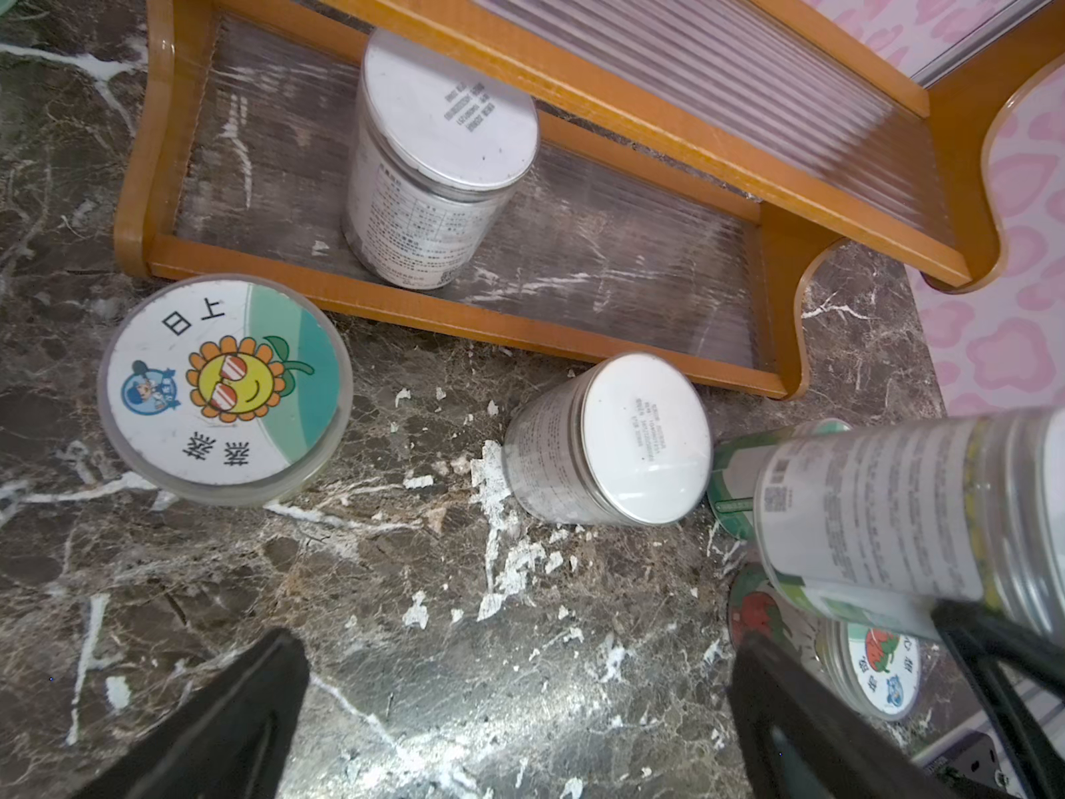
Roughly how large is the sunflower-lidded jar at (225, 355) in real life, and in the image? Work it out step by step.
Actual size ≈ 8.2 cm
Opposite edges: (225, 275), (225, 504)
Apparent size = 504 - 275 = 229 px
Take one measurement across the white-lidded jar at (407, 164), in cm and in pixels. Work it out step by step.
Actual size ≈ 7.2 cm
Opposite edges: (354, 141), (502, 207)
Apparent size = sqrt((502 - 354)^2 + (207 - 141)^2) = 162 px
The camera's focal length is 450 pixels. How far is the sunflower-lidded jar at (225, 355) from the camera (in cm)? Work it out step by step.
Distance from the camera = focal length * actual size / apparent size = 450 * 8.2 / 229 = 16.1 cm
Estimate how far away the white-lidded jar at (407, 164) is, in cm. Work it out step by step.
Distance from the camera = focal length * actual size / apparent size = 450 * 7.2 / 162 = 20.0 cm
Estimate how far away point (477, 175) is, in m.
0.198
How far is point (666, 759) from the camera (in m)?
0.303
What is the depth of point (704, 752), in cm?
31.6
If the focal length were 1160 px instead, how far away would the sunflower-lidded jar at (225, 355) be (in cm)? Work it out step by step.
Distance from the camera = focal length * actual size / apparent size = 1160 * 8.2 / 229 = 41.5 cm
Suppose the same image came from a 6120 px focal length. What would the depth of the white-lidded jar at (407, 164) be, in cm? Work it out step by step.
Distance from the camera = focal length * actual size / apparent size = 6120 * 7.2 / 162 = 272.0 cm
